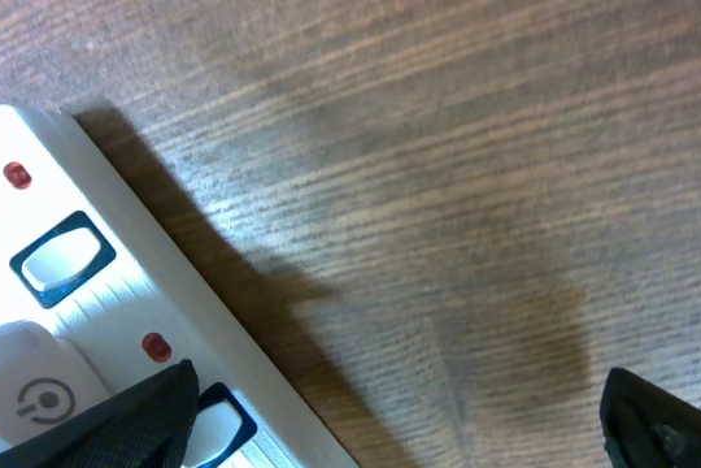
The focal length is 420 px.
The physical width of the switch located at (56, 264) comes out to 1.2 centimetres.
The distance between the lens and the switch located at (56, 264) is 10.3 centimetres.
